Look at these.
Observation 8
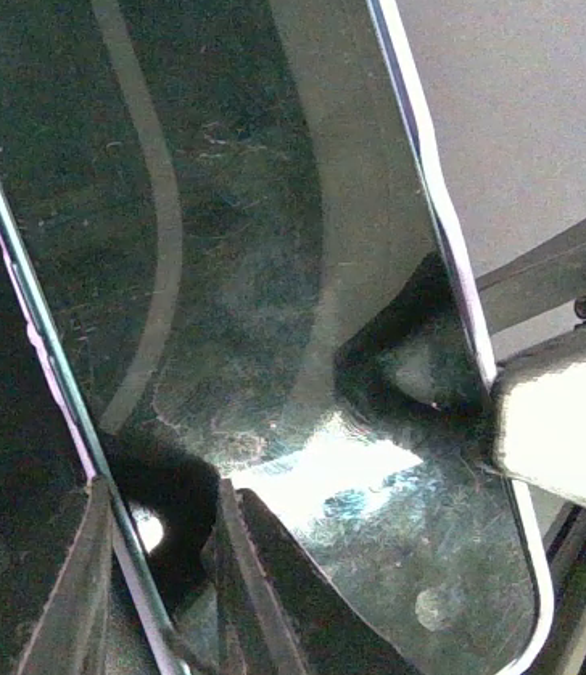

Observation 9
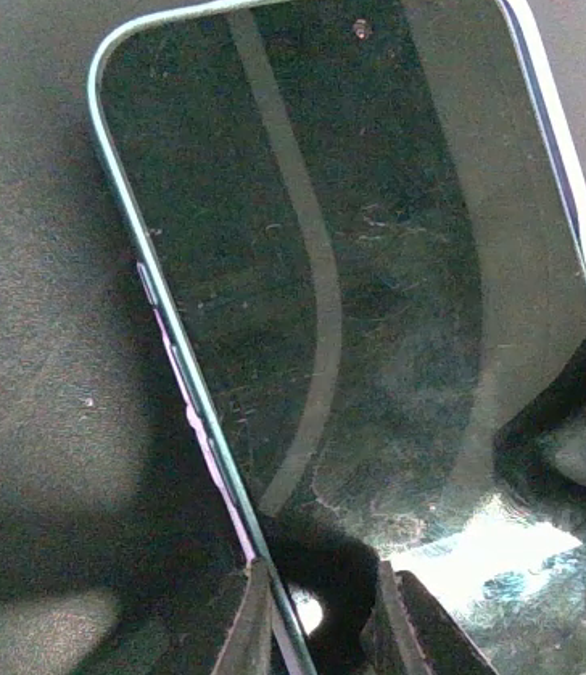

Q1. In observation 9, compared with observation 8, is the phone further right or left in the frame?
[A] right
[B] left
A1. [A] right

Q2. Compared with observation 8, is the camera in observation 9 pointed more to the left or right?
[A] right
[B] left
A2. [B] left

